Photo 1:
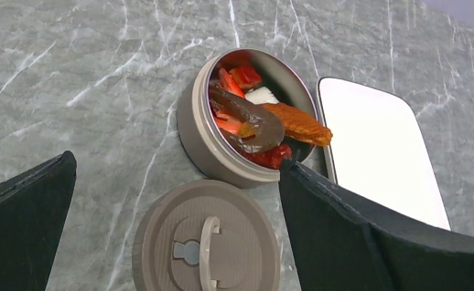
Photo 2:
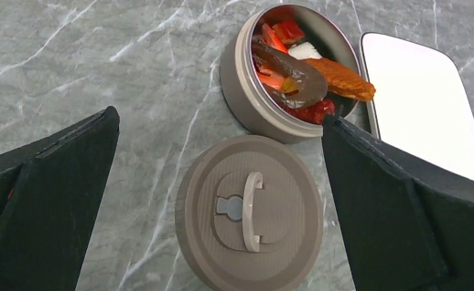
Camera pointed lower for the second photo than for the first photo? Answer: yes
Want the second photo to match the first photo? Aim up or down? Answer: up
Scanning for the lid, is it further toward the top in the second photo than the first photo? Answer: yes
